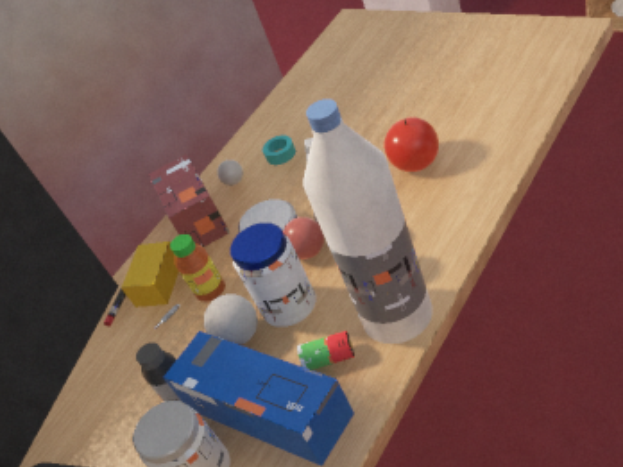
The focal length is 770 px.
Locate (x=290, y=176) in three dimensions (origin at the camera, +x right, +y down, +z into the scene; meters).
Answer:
(-0.031, -0.087, 1.199)

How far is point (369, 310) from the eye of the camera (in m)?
0.87

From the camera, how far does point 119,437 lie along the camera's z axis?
3.078 feet

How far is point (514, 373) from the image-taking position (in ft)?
5.53

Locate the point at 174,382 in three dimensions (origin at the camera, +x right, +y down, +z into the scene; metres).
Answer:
(-0.156, 0.170, 0.878)

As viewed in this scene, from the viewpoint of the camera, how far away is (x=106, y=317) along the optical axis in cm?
108.5

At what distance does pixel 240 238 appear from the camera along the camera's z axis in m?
0.94

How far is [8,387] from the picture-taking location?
0.81m

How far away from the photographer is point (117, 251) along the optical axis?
1466 millimetres

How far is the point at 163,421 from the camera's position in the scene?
0.81m

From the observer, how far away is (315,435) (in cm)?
79.6

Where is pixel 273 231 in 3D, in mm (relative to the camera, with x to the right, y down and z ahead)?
(-45, -1, 926)
